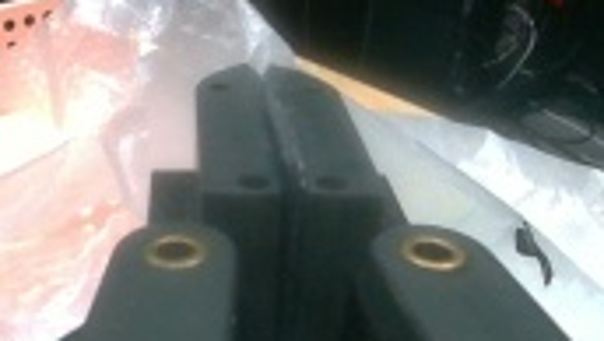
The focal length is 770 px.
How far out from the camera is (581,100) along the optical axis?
6.787 feet

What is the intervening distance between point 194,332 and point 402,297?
0.019 metres

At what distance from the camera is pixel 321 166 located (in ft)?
0.285

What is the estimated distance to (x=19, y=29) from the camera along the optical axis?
498 mm

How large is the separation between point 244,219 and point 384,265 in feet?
0.055

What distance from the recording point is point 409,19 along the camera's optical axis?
5.565 ft

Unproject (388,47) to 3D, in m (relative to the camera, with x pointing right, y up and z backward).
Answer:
(0.185, 0.272, -1.706)

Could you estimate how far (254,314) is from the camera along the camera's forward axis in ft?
0.280

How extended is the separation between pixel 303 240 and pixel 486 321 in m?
0.022

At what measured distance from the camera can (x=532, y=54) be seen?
204.3 cm

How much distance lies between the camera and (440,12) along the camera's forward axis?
173.8cm

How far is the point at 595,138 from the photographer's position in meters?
1.914

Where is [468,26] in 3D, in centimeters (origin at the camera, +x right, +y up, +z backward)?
(41.1, 36.3, -196.0)

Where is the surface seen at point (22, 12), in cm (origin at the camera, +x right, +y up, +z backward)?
(-19.0, 10.7, -49.5)

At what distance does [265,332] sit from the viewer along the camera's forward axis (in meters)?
0.086
